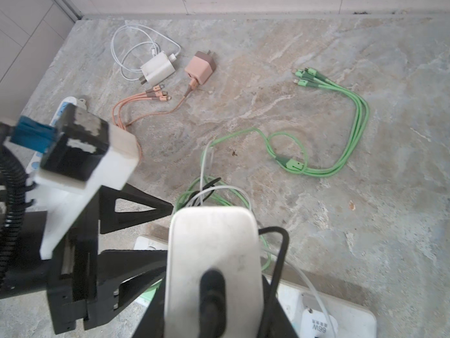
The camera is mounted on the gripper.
Measured horizontally, which side edge of the photo is a longer distance from the white wall adapter: left or right?
Options: left | right

right

In a top-to-bottom list of what's in the photo, would the pink charger be placed after the plug?
Options: no | yes

no

